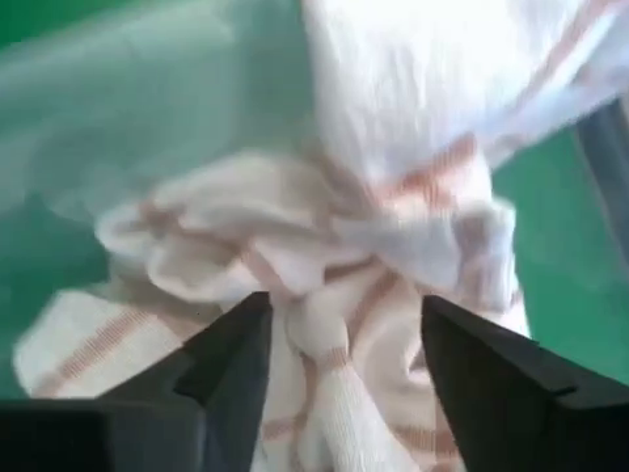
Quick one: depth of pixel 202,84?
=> 9 inches
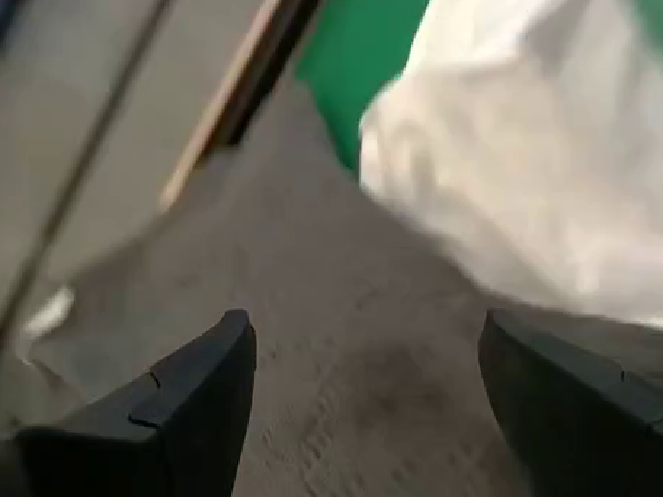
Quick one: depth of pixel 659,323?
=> 7 inches
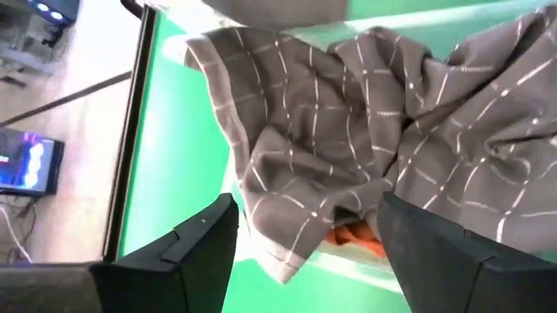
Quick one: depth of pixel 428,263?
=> 3 inches
